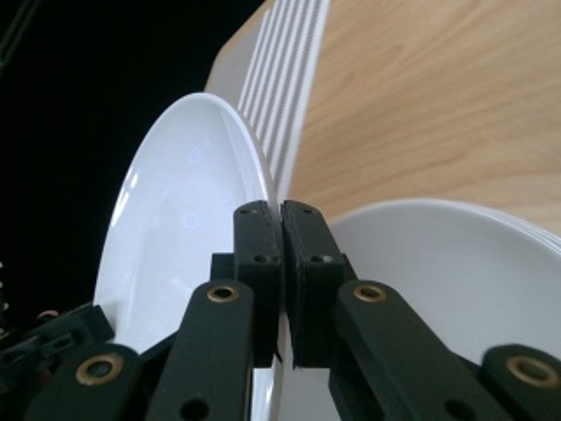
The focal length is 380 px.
Input: For this image, determine the depth of the plate at (177, 218). Use mm.
Output: 220
Input: What depth would a depth sensor at the camera report for the spot at (339, 81), in mm?
Output: 300
Input: How much distance separates the camera from the spot at (270, 355), in mm?
Output: 79
Input: What's the depth of the spot at (93, 162) in this frame, in mm?
Output: 1132
Input: Next, the distance between the spot at (93, 162) and the plate at (177, 218). Use mm.
Output: 1062
Input: How much is the distance from the spot at (475, 153) to the spot at (270, 355), in mm?
Output: 148
